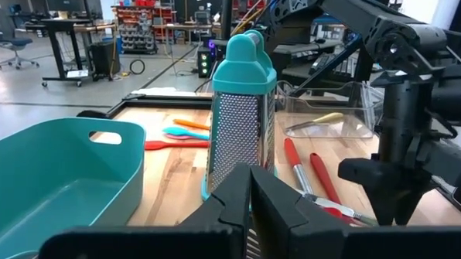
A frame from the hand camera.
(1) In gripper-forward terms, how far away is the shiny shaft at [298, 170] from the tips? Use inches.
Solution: Approx. 12.3 inches
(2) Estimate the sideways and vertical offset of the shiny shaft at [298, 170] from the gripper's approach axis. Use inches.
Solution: Right 4.8 inches, then down 6.7 inches
